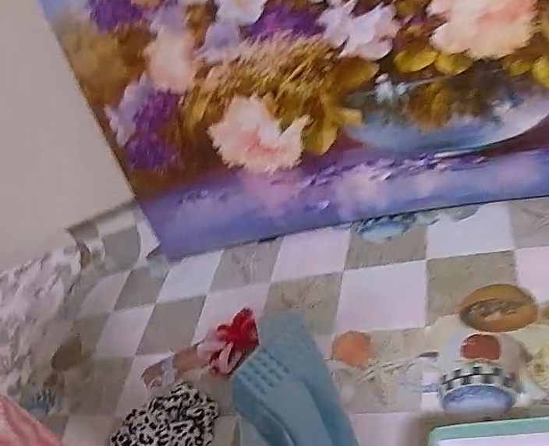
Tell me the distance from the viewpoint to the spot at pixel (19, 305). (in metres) 0.640 metres.
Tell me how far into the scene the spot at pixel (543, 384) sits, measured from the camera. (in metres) 0.235 metres.
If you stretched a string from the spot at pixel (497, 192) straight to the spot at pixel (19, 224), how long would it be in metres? 0.675 metres.
